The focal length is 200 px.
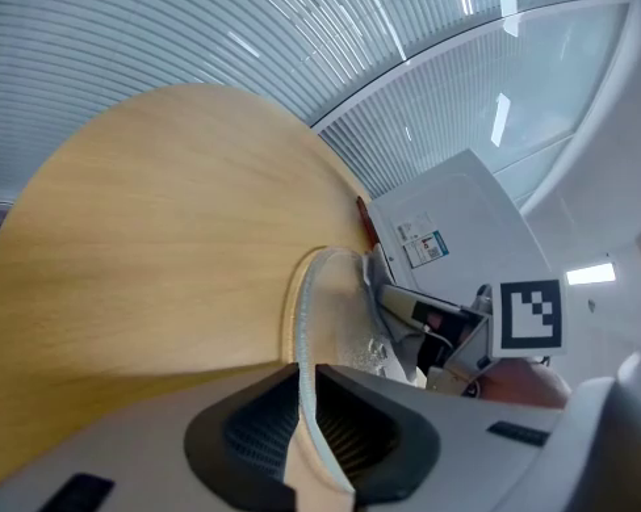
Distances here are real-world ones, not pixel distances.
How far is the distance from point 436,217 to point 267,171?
0.288m

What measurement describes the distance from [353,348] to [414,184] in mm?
332

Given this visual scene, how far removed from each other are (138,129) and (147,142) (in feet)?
0.041

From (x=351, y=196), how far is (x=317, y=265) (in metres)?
0.310

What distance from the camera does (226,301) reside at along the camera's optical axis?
0.093m

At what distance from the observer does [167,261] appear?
2.94 inches

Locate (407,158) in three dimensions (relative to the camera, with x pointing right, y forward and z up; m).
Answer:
(0.388, 0.808, 0.433)

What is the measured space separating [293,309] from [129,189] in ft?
0.384

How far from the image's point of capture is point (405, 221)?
1.160 feet

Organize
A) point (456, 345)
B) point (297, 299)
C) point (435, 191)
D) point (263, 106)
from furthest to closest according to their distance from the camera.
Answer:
1. point (435, 191)
2. point (263, 106)
3. point (456, 345)
4. point (297, 299)

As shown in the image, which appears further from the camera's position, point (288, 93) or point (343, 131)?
point (343, 131)

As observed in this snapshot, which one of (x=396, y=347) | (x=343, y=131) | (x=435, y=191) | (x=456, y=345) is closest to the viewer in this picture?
(x=456, y=345)

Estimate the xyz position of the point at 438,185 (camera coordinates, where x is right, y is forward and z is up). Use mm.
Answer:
(215, 332, 130)

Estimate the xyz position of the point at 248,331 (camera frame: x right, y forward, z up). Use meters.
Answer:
(-0.037, 0.095, -0.040)

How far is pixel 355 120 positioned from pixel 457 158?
0.386 m

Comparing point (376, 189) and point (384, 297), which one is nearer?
point (384, 297)

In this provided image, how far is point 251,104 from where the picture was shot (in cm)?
23.2

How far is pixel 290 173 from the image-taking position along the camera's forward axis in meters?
0.226

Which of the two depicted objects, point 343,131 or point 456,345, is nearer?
point 456,345

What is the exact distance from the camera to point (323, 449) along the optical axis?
101 mm

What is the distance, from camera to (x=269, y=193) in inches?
6.73

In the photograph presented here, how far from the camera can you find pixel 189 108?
0.412ft

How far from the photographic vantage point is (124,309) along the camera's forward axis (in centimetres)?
5.2
